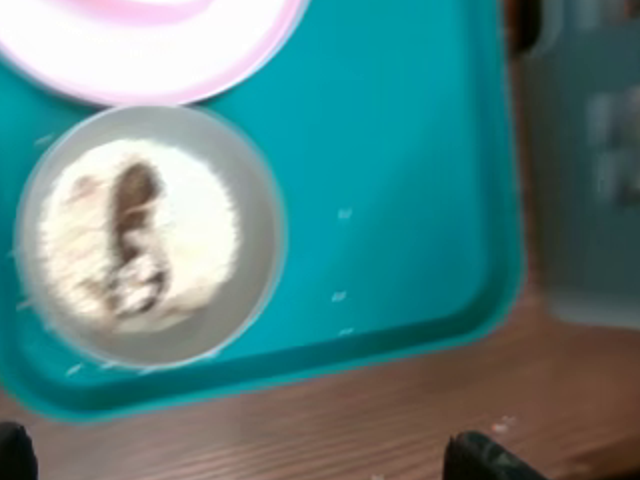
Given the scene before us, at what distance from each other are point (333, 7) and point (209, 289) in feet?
0.564

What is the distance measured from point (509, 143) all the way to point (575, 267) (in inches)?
3.27

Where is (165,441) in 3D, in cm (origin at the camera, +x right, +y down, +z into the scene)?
(-8.3, 10.7, 34.0)

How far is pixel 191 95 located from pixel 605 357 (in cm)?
31.7

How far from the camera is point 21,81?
0.302 metres

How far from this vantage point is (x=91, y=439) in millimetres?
325

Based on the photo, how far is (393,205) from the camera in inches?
15.11

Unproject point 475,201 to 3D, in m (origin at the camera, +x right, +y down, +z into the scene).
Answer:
(0.092, -0.024, 0.406)

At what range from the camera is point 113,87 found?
307 mm

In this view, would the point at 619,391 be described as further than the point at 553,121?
Yes

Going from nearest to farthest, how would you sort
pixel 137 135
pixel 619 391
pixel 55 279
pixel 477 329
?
1. pixel 55 279
2. pixel 137 135
3. pixel 477 329
4. pixel 619 391

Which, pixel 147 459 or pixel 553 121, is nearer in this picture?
pixel 147 459

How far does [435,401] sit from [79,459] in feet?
0.681

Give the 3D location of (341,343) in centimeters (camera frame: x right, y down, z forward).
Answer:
(1.1, 5.8, 37.2)

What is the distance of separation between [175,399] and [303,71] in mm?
189

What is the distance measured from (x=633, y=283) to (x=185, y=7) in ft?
0.912

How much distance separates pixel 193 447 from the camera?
346mm

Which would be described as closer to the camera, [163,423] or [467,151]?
[163,423]

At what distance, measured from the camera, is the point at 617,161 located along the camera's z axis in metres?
0.367

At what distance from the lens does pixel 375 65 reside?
377mm

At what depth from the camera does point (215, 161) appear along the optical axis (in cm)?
31.8

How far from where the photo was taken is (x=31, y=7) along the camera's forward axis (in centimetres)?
29.3

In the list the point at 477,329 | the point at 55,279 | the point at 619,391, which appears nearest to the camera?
the point at 55,279
